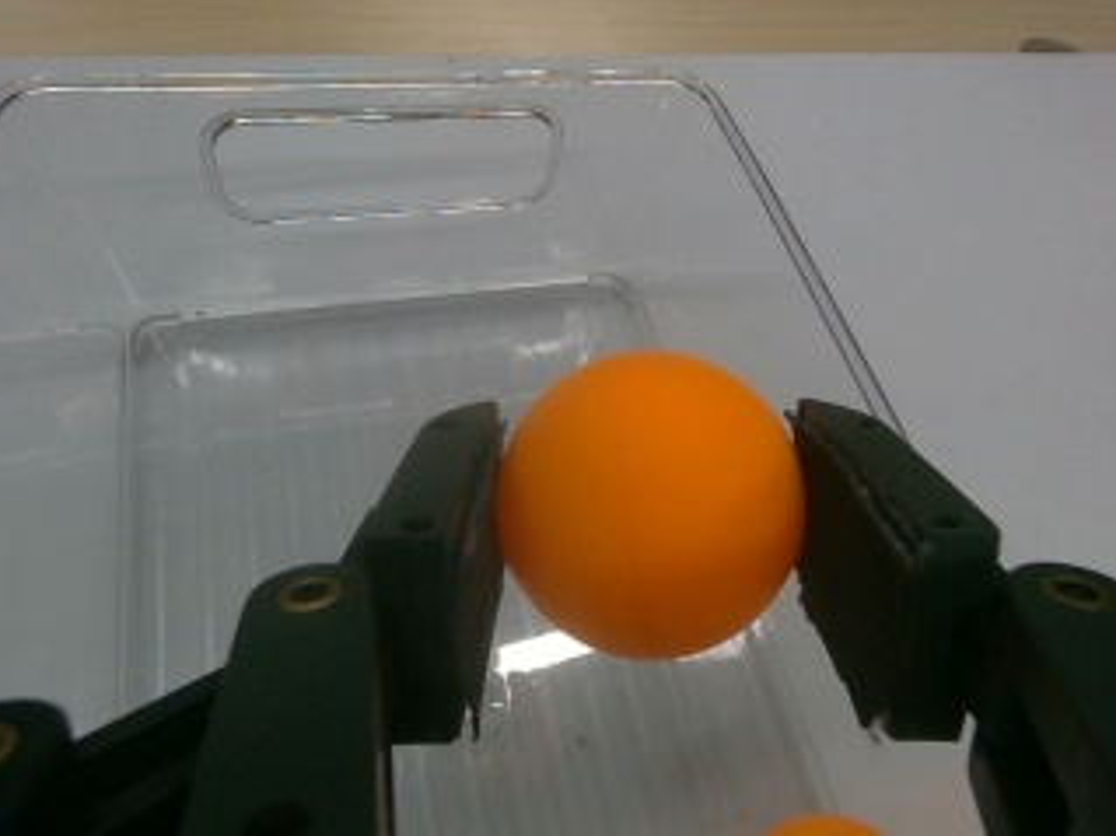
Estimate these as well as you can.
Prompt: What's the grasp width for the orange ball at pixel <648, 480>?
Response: About 3.4 cm across.

